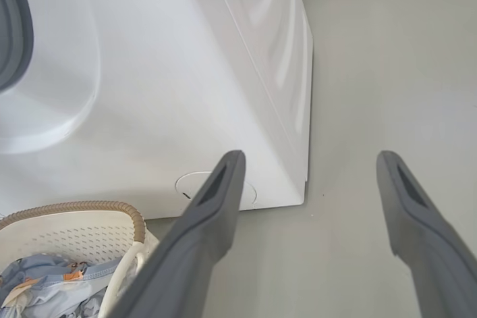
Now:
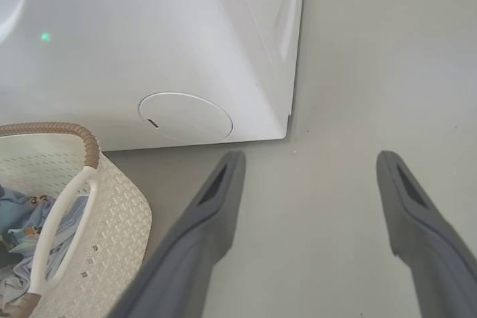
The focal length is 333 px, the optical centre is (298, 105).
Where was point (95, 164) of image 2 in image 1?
[142, 239]
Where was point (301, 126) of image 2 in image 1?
[317, 191]
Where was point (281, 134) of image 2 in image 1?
[300, 200]
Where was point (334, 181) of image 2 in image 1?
[349, 243]
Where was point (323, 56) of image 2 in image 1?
[333, 124]
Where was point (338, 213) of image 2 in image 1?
[355, 274]
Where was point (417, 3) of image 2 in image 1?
[414, 72]
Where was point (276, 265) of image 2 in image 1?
out of view
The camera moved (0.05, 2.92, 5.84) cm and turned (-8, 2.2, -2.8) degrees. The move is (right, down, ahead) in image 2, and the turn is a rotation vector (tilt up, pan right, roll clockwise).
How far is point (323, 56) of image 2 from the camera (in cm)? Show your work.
Match in image 1: (333, 124)
Lens distortion: small
Without the rotation = (333, 124) rotated by (8, -2.2, 2.8) degrees = (320, 79)
Disparity in y = 79 - 56 = 23 px
Pixels from centre = 79 - 105 = -26 px
Depth = (focal length * move down - pixels from centre * move ahead) / disparity = (333 * 2.92 - (-26) * 5.84) / 23 = (972.36 - (-151.84)) / 23 = 1124.2 / 23 = 48.9 cm
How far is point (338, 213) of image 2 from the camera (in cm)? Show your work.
Match in image 1: (355, 274)
Lens distortion: small
Without the rotation = (355, 274) rotated by (8, -2.2, 2.8) degrees = (332, 220)
Disparity in y = 220 - 213 = 7 px, too small to triangulate
Estimated depth ≈ 34.9 cm
